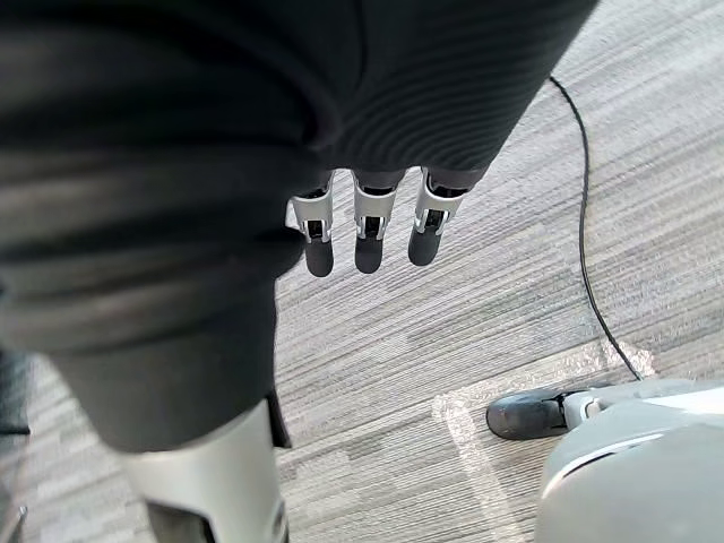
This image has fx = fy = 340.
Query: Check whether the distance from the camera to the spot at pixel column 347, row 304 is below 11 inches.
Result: no
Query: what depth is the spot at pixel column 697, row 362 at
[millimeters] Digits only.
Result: 435
